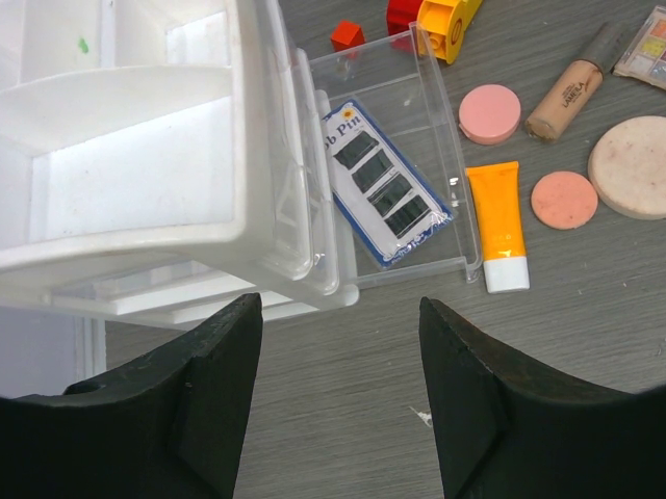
> Going straight to the orange tube near (498, 224) from the larger round compact near (650, 166), does the wrist move toward the image's left or right side?
left
> Suppose the larger round compact near (650, 166) and the orange tube near (498, 224) swapped positions. From the camera's view, which side of the orange tube near (498, 224) would the larger round compact near (650, 166) sit on, right or left?
left
> With x increasing rightward, is the step dx from the pink compact near (489, 112) to the image centre positive?
no
> In a right-to-left scan of the image, is the white organizer near (113, 156) met before or after the midpoint?
after
